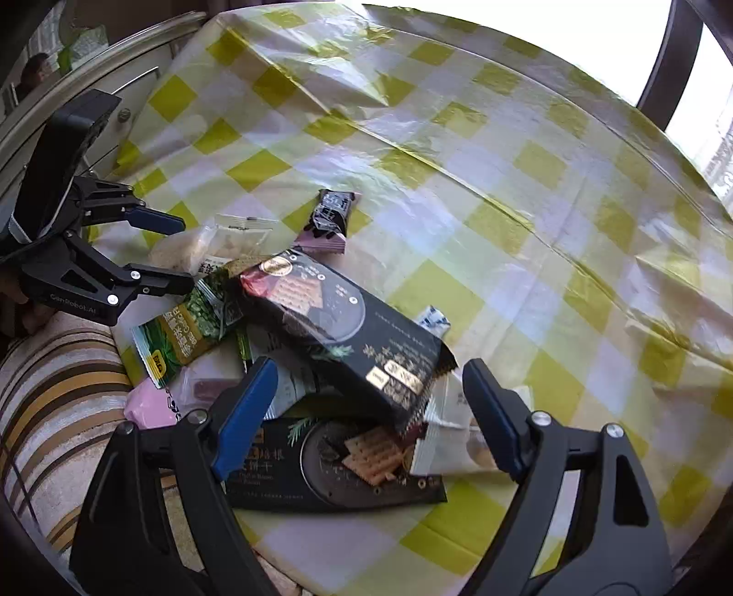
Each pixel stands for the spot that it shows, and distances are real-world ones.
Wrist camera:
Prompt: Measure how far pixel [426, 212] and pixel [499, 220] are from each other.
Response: approximately 7.0 centimetres

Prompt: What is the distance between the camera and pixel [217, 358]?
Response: approximately 16.1 centimetres

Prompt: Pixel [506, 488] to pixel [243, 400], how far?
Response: approximately 16.4 centimetres

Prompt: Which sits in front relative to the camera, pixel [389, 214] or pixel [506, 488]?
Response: pixel [506, 488]

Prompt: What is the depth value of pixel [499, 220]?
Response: approximately 23.8 centimetres

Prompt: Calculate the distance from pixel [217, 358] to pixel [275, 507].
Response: approximately 10.1 centimetres

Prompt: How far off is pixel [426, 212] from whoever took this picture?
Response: approximately 24.0 centimetres

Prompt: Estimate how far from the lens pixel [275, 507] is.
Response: approximately 10.9 centimetres

